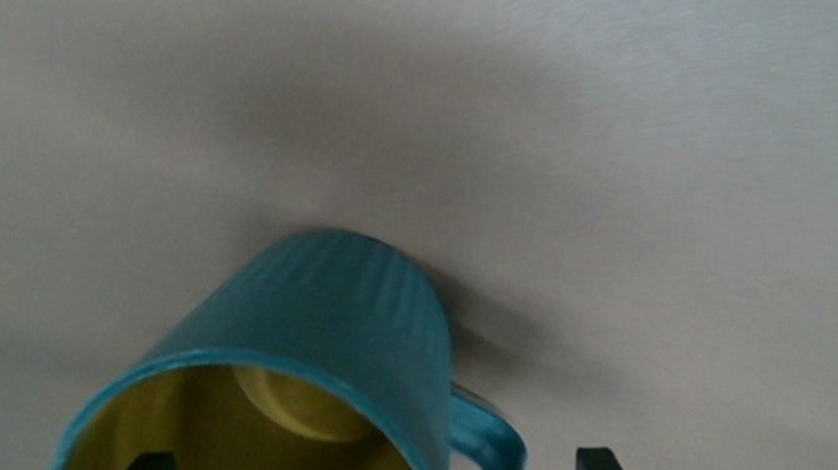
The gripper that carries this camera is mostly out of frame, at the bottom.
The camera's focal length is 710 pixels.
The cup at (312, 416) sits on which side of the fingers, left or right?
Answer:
left
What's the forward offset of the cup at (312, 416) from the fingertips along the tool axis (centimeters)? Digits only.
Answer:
5.8
